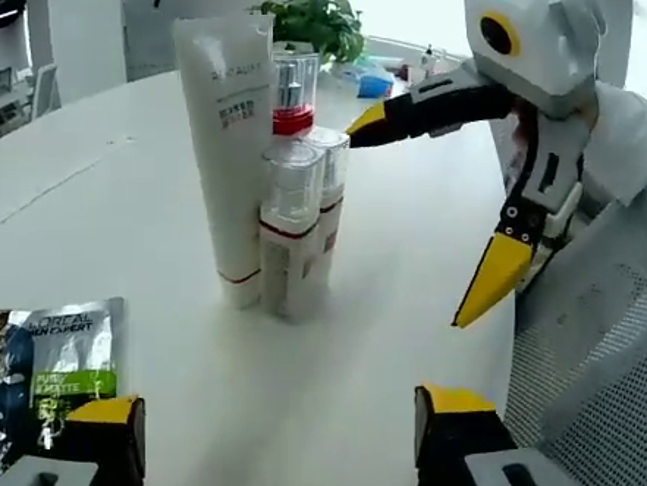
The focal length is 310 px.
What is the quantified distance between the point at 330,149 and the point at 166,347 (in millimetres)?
165

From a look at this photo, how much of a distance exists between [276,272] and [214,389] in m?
0.08

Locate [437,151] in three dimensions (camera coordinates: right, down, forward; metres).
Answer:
(0.212, -0.164, 0.524)

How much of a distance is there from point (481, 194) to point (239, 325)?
389 mm

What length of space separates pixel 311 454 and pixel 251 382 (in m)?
0.06

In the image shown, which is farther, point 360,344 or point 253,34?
point 360,344

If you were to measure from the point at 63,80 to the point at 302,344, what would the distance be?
289.3 cm

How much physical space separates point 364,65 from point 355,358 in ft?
3.50

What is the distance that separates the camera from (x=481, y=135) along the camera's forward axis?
69.1 centimetres

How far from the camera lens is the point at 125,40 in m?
2.37

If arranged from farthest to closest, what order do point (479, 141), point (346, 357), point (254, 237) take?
point (479, 141)
point (346, 357)
point (254, 237)

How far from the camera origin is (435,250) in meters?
0.30

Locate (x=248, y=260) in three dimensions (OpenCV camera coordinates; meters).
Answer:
(-0.046, 0.011, 0.189)

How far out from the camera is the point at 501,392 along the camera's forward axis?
0.19 m

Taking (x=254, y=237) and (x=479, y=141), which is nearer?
(x=254, y=237)

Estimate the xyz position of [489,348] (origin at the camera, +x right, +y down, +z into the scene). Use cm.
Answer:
(13.8, 8.4, 21.8)

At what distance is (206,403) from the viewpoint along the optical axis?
161mm

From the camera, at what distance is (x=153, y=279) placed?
22.5 cm

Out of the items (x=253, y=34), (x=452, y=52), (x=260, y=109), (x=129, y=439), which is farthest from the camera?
(x=452, y=52)

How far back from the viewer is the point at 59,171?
1.134 feet

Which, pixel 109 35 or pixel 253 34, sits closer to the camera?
pixel 253 34

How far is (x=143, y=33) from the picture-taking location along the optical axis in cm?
230.4

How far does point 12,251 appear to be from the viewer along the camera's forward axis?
0.21m
